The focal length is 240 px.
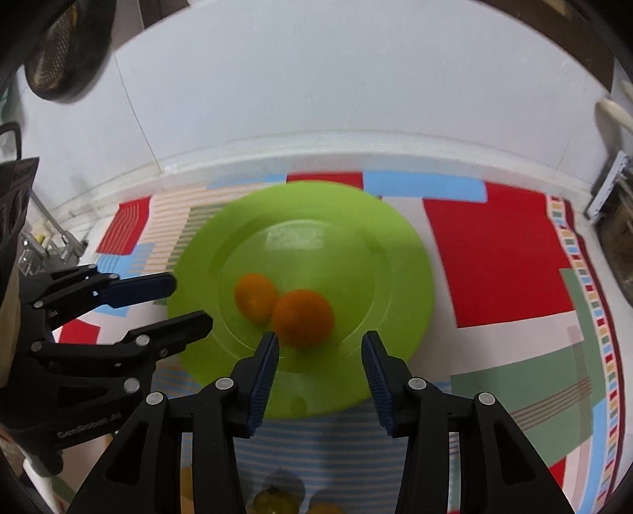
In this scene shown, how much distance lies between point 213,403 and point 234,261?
167 mm

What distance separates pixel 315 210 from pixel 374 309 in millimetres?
115

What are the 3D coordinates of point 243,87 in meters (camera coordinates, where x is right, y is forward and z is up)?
(-0.079, 0.190, 0.191)

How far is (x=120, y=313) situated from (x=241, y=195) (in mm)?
193

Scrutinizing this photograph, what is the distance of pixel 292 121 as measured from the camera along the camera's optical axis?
22.8cm

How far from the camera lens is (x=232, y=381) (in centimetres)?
7.1

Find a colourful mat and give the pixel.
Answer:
(493, 257)

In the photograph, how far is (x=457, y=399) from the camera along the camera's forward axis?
0.064 metres

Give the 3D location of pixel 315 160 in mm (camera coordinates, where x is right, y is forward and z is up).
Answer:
(-5, 252, 124)

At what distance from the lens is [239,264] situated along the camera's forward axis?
8.28 inches

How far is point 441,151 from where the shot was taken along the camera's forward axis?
0.760ft

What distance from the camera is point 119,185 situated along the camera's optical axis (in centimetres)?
27.3

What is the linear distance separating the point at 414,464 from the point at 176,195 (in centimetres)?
35.1

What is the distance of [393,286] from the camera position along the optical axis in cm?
17.9

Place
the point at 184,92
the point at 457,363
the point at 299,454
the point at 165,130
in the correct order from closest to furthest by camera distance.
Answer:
1. the point at 299,454
2. the point at 457,363
3. the point at 184,92
4. the point at 165,130

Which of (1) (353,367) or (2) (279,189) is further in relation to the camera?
(2) (279,189)

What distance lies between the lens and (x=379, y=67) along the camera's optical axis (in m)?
0.168

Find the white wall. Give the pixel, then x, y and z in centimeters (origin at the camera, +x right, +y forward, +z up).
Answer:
[316, 79], at (-0.4, 18.5, 19.0)

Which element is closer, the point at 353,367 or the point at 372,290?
the point at 353,367
